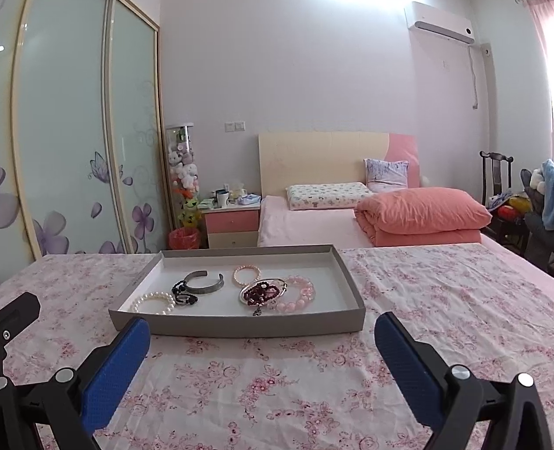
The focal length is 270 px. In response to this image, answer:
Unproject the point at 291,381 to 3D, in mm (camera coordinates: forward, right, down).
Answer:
(232, 16, 152)

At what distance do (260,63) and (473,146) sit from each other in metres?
2.342

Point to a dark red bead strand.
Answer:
(260,292)

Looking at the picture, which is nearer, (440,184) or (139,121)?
(139,121)

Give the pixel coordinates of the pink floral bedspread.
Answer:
[285, 414]

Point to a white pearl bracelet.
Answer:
(152,303)

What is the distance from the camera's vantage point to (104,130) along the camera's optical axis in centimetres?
137.9

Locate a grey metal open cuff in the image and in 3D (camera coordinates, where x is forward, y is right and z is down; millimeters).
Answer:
(204, 283), at (424, -118, 95)

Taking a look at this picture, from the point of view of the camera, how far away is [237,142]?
2.293 meters

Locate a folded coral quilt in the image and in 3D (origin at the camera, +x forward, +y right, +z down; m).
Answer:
(421, 217), at (1.170, 0.692, -0.044)

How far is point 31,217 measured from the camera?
2.640 ft

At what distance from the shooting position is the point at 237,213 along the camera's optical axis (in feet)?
6.893

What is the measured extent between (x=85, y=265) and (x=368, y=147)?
2.275 m

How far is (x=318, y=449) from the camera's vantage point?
0.156m

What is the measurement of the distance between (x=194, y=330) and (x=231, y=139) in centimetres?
219.8

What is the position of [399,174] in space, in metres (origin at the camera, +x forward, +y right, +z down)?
(2.176, 1.074, -0.447)

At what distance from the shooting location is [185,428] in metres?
0.174

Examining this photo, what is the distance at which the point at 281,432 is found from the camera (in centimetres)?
17.5

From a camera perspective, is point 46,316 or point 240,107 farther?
point 240,107

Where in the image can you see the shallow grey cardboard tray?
[237,320]

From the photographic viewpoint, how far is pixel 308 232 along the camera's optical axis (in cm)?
151.8

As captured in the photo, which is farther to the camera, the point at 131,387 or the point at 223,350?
the point at 223,350

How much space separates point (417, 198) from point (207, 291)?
1216 millimetres
